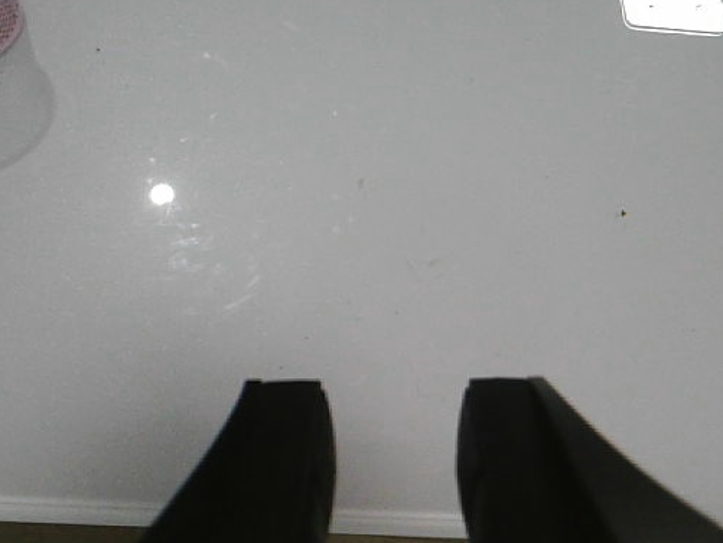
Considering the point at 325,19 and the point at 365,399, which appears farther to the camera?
the point at 325,19

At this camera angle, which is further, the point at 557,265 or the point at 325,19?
the point at 325,19

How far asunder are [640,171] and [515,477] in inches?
14.68

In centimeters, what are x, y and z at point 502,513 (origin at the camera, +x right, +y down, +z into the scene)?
(1.6, 2.7, 8.1)

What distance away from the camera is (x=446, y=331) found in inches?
14.47

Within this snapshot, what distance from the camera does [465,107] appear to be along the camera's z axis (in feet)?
1.419

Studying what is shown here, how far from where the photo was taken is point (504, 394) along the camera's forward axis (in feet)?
0.330

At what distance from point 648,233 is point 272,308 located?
0.705 feet

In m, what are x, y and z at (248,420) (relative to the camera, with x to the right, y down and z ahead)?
(-0.014, 0.019, 0.093)

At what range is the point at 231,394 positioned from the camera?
0.348 m

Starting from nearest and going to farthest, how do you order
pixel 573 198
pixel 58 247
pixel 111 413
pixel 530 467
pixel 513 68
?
1. pixel 530 467
2. pixel 111 413
3. pixel 58 247
4. pixel 573 198
5. pixel 513 68

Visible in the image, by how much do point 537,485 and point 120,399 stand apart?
296 mm

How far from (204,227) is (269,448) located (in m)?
0.311

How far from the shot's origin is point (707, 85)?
450 millimetres

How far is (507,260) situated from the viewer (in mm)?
387

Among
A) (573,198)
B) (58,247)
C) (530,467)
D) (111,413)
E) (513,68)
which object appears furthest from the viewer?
(513,68)

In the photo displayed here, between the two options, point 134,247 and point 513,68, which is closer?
point 134,247

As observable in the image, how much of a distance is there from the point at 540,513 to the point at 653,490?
0.49 inches

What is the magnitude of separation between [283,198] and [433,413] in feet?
0.472

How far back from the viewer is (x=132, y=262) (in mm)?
376

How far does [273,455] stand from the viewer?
0.282ft

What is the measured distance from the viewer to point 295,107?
42.6cm

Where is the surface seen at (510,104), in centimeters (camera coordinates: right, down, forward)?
(9.2, -10.3, 43.5)
